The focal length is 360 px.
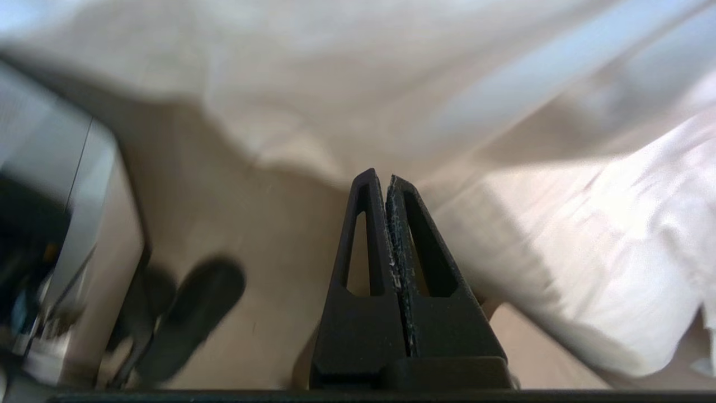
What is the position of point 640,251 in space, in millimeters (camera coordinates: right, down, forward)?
(326, 57, 418)

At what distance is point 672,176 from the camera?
1.295 ft

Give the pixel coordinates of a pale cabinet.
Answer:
(84, 235)

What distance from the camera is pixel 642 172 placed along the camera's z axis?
1.261 feet

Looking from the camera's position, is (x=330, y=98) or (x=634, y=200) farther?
(x=634, y=200)

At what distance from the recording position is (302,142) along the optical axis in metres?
0.192

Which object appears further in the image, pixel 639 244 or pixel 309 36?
pixel 639 244

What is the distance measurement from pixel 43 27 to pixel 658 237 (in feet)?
1.860

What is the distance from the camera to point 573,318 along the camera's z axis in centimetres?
45.6

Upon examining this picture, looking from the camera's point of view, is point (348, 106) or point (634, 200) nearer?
point (348, 106)

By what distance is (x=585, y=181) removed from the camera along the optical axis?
0.358 metres

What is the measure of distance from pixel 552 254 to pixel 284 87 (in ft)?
1.141

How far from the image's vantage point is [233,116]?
0.192 meters

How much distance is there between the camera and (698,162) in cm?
39.2

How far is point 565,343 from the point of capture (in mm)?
498

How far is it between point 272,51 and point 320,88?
0.077 feet

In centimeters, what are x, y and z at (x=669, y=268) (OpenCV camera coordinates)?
(38.4, 8.3, 44.7)

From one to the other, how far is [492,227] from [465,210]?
3.5 cm
